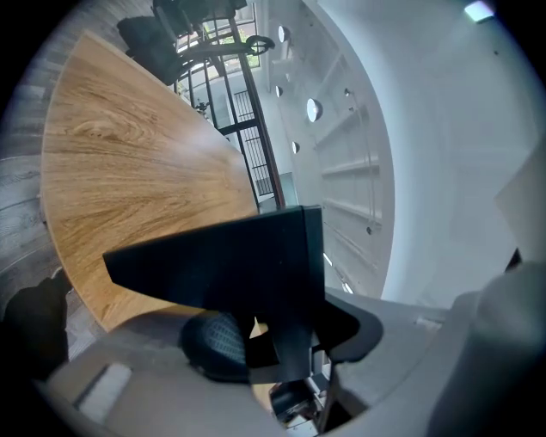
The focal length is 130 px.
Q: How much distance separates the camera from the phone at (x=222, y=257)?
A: 6 cm
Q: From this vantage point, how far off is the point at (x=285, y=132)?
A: 425 cm
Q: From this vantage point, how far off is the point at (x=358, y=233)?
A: 319 cm
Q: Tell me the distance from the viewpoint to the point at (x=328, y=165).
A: 407 cm
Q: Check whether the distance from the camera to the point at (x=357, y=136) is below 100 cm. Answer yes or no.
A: No
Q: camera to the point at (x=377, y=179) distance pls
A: 227 cm
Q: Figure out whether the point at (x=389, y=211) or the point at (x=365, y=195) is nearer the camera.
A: The point at (x=389, y=211)
